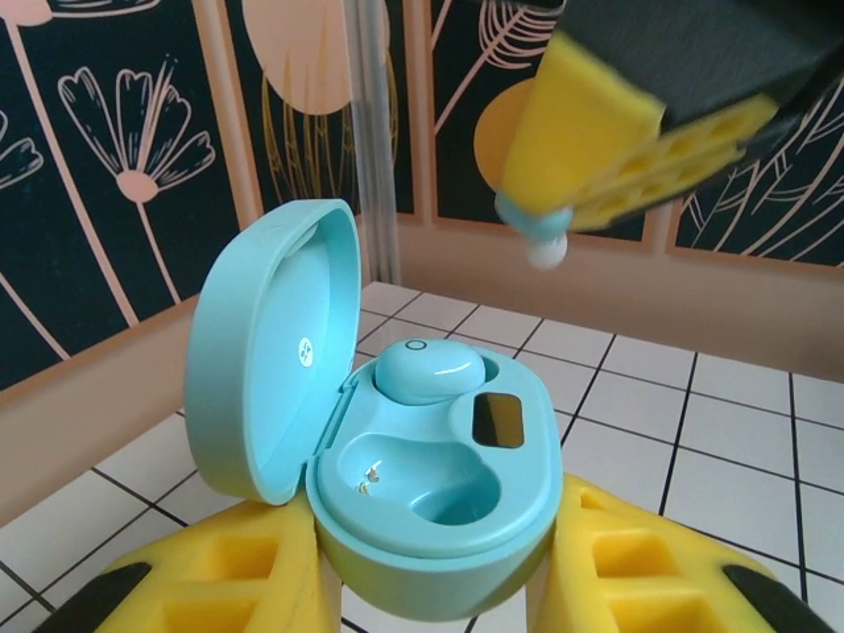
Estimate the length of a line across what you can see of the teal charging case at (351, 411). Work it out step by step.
True size ≈ 5.7 cm
Endpoints: (206, 280), (530, 573)
Apparent size = √((530 - 206)² + (573 - 280)²) = 437 px
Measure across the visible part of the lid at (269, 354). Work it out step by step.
True size ≈ 4.4 cm
Endpoints: (244, 497), (298, 200)
Apparent size = √((298 - 244)² + (497 - 200)²) = 302 px
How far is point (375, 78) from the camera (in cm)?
76.4
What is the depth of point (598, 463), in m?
0.494
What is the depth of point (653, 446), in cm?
51.1
